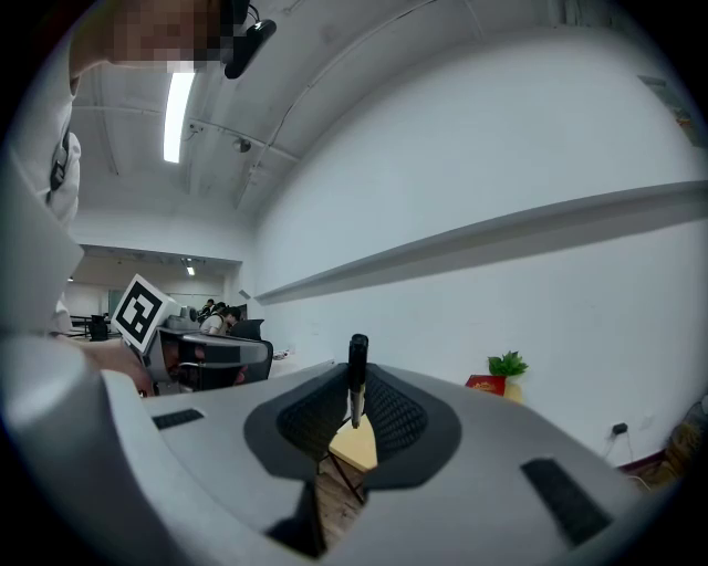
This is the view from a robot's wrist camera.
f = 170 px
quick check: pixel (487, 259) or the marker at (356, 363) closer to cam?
The marker at (356, 363) is closer to the camera.

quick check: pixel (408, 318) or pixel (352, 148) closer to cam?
Pixel (408, 318) is closer to the camera.

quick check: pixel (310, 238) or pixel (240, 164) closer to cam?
Pixel (310, 238) is closer to the camera.

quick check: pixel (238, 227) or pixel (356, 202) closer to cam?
Pixel (356, 202) is closer to the camera.

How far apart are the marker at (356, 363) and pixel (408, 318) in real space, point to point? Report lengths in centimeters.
Straight line: 93.7 centimeters.

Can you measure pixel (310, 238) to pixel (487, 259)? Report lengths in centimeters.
About 135.8 centimeters, straight-line.

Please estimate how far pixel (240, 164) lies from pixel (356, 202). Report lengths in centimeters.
~239.5 centimeters

